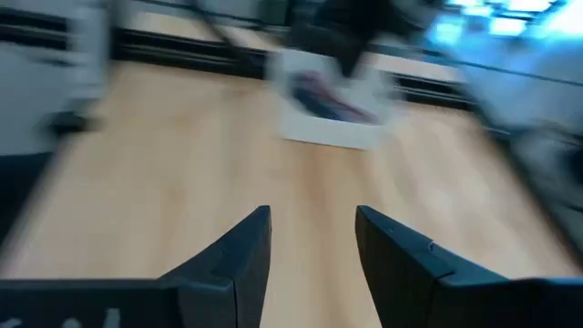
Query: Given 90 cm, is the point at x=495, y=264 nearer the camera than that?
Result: Yes.
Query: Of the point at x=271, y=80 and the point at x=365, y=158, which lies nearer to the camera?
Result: The point at x=365, y=158 is nearer the lens.
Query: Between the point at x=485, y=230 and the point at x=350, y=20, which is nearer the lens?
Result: That would be the point at x=350, y=20.
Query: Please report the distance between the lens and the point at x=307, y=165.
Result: The point at x=307, y=165 sits about 44.2 cm away.
